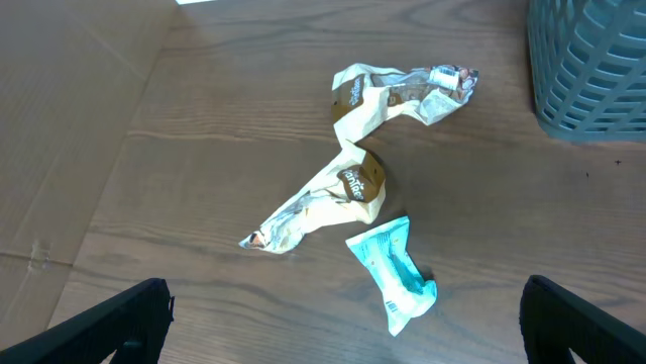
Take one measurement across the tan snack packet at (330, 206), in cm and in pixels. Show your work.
True size ≈ 17.3 cm
Opposite edges: (287, 251), (375, 161)
Size in pixels = √((375 − 287)² + (251 − 161)²) = 126 px
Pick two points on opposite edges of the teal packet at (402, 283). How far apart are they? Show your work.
True size ≈ 11.4 cm
Opposite edges: (376, 228), (418, 316)
Size in pixels = √((418 − 376)² + (316 − 228)²) = 98 px
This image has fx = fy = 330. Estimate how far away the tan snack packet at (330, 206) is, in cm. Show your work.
Depth = focal length × true size / size in pixels = 330 × 17.3 / 126 = 45.3 cm
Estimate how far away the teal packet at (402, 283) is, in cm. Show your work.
Depth = focal length × true size / size in pixels = 330 × 11.4 / 98 = 38.4 cm
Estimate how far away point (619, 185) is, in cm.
39.2
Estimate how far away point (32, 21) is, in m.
0.498
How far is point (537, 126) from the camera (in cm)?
44.1
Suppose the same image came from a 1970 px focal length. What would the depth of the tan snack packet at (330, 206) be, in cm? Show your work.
Depth = focal length × true size / size in pixels = 1970 × 17.3 / 126 = 270.5 cm
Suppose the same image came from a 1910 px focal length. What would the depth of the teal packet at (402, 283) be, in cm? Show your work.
Depth = focal length × true size / size in pixels = 1910 × 11.4 / 98 = 222.2 cm
